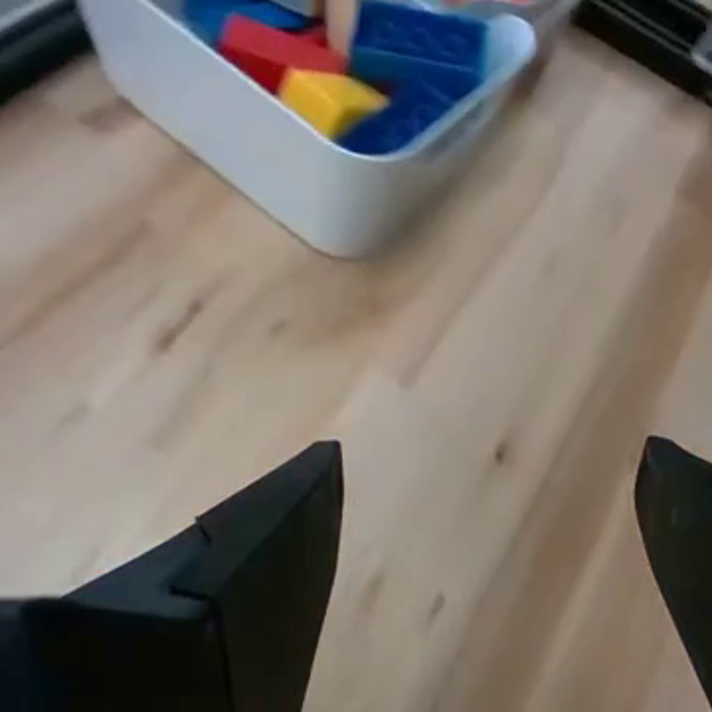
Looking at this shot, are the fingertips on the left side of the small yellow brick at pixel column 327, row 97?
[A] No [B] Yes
[A]

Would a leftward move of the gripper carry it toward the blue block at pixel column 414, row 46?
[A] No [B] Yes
[B]

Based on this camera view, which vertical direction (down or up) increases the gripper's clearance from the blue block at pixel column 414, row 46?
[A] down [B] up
[A]

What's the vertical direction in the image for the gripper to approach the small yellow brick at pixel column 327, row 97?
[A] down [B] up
[B]

